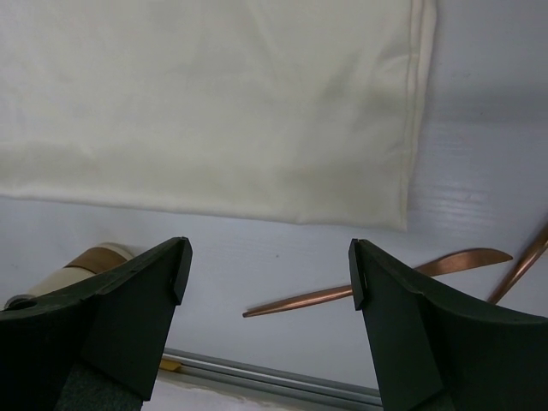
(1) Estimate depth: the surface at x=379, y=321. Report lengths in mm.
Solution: 112
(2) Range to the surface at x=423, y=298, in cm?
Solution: 8.1
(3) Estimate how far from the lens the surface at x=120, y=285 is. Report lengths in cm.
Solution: 9.2
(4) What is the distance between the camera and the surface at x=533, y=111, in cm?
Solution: 18.0
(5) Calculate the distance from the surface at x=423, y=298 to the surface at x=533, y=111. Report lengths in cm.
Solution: 16.0
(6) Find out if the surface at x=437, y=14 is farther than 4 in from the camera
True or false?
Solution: true
